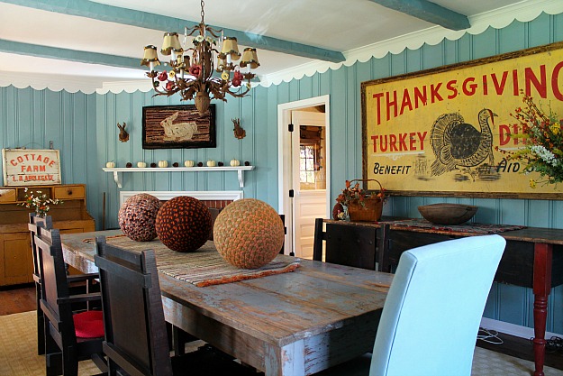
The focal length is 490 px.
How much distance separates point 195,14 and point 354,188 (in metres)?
1.87

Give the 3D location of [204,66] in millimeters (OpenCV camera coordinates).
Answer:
(-445, -707, 2842)

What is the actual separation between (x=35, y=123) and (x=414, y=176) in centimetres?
439

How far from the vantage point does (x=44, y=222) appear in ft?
8.05

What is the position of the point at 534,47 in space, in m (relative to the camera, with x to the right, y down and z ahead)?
(1.73, -0.96, 3.34)

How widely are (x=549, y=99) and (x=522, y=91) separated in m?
0.19

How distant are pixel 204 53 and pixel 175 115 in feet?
10.8

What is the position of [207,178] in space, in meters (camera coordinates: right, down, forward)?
(-0.91, -0.11, 6.02)

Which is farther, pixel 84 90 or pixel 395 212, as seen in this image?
pixel 84 90

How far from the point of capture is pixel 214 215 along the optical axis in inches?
135

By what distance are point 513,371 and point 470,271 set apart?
1.91m

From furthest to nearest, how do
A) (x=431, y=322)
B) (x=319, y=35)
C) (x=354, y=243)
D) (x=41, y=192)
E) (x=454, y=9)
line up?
1. (x=41, y=192)
2. (x=319, y=35)
3. (x=454, y=9)
4. (x=354, y=243)
5. (x=431, y=322)

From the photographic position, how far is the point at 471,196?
3674mm

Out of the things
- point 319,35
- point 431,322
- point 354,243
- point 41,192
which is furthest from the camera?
point 41,192

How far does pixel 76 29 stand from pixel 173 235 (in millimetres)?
2498

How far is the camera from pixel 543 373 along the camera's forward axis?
2.74m

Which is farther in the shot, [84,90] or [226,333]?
[84,90]

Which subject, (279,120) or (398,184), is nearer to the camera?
(398,184)

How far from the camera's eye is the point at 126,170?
606cm

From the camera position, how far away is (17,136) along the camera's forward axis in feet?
18.6

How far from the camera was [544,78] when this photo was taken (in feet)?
10.8

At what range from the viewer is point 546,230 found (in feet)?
10.3

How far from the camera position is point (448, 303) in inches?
51.8
